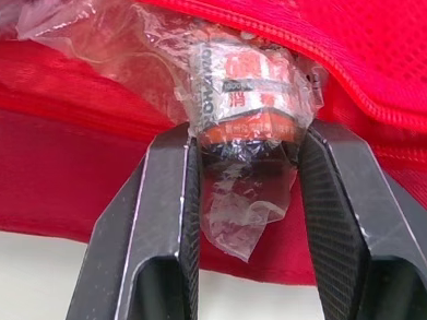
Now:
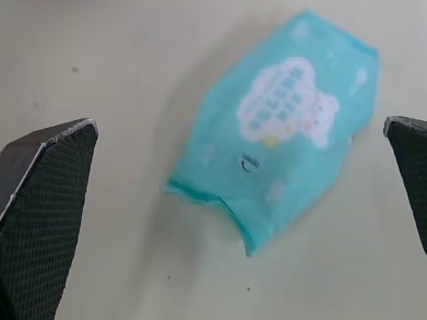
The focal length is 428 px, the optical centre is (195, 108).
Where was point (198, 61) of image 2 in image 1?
out of view
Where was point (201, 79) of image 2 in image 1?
out of view
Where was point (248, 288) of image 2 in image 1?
out of view
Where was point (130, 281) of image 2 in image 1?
out of view
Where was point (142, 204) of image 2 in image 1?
out of view
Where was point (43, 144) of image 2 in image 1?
on the gripper
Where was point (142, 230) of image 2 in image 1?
out of view
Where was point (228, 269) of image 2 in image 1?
out of view
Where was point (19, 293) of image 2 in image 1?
on the gripper
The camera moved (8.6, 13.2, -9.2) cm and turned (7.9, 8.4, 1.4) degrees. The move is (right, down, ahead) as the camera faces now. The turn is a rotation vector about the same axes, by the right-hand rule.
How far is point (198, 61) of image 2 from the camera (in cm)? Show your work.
In image 1: out of view, so can't triangulate
Depth ≈ 17.9 cm
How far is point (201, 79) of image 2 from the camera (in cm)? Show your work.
In image 1: out of view, so can't triangulate
Depth ≈ 17.4 cm
